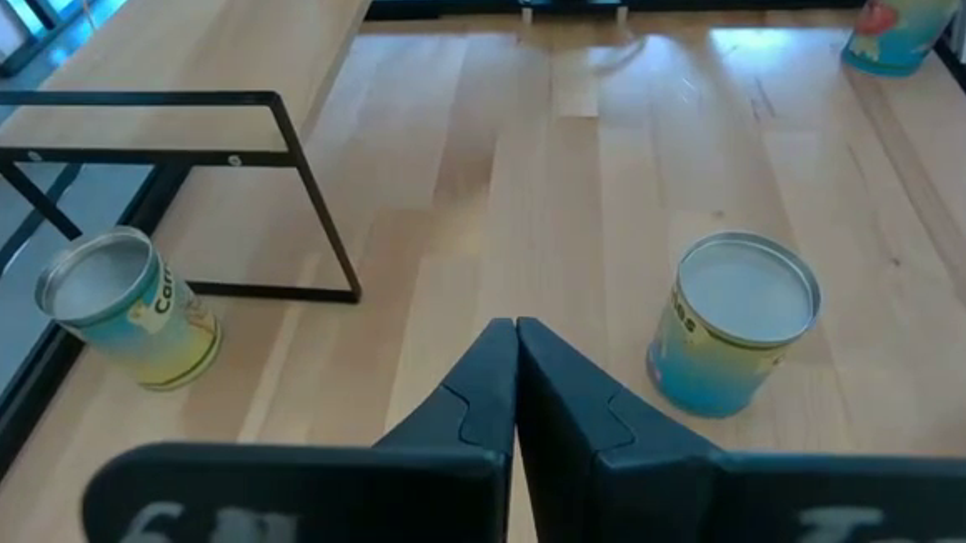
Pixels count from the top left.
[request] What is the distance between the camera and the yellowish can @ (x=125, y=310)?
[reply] 0.31 m
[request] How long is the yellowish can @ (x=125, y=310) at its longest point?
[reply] 0.11 m
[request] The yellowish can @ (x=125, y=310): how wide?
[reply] 0.06 m
